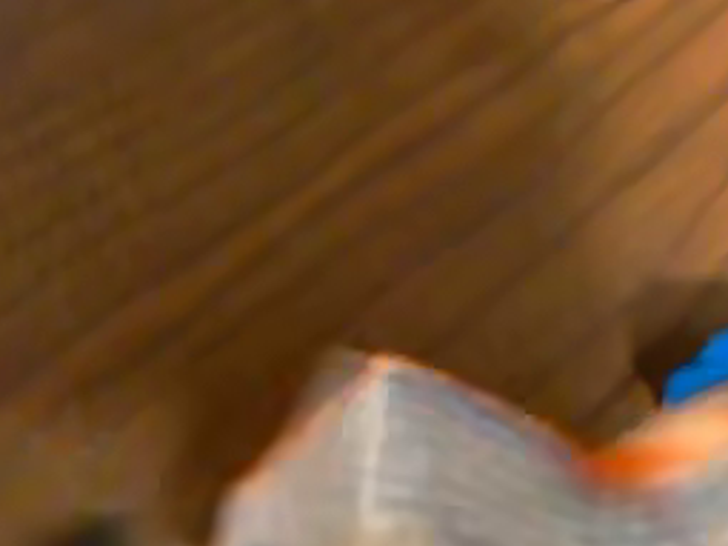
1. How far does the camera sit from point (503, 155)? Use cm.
about 15.7cm
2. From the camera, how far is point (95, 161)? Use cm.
about 14.6cm
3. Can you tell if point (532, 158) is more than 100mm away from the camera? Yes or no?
yes
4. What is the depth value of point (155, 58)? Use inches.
about 5.8in
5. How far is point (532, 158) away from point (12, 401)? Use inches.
about 3.5in
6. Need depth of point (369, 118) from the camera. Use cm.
about 15.3cm
